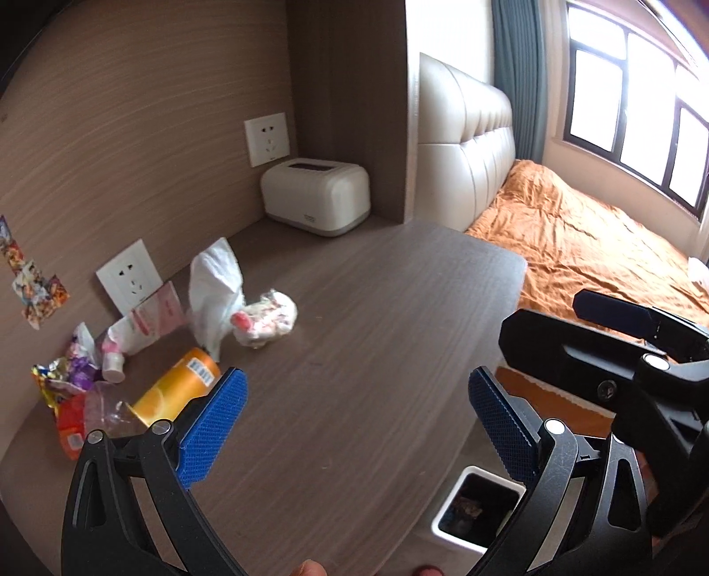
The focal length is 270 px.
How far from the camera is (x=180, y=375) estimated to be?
189 millimetres

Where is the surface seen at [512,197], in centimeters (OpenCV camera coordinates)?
(80.3, -50.9, 116.4)

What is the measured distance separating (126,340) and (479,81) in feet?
4.626

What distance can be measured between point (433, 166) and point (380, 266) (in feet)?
1.226

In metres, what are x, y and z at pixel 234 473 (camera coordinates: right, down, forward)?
(-0.095, 0.139, 0.167)

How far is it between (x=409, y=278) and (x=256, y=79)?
1.318 ft

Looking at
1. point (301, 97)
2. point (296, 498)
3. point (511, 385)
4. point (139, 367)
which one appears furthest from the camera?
point (511, 385)

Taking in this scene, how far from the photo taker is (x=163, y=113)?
9.22 inches

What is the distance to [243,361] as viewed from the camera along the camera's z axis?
248 millimetres

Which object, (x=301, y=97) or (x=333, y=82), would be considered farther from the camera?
(x=301, y=97)

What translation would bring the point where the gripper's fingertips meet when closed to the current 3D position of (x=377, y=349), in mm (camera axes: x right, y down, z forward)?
(21, 15, 126)

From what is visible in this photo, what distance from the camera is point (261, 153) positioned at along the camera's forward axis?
15.60 inches

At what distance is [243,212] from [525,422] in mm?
475

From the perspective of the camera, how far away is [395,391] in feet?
0.729

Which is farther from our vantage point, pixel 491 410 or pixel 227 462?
pixel 227 462

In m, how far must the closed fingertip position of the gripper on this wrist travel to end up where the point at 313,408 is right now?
0.106

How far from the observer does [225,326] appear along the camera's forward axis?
234 millimetres

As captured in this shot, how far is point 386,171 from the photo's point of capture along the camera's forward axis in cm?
39.2

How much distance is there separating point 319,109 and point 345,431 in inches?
18.31

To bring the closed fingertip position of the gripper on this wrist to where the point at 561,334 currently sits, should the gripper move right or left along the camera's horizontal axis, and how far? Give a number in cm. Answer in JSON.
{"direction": "right", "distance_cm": 5.7}

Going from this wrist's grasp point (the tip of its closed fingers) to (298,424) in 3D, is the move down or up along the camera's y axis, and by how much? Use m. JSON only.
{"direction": "down", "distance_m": 0.069}

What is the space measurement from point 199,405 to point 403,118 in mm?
393

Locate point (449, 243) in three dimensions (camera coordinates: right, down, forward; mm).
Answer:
(142, -79, 387)

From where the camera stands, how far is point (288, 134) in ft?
1.399

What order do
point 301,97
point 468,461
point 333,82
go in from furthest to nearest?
1. point 468,461
2. point 301,97
3. point 333,82

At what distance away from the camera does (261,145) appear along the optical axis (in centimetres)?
39.0

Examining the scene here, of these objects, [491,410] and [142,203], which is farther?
[142,203]
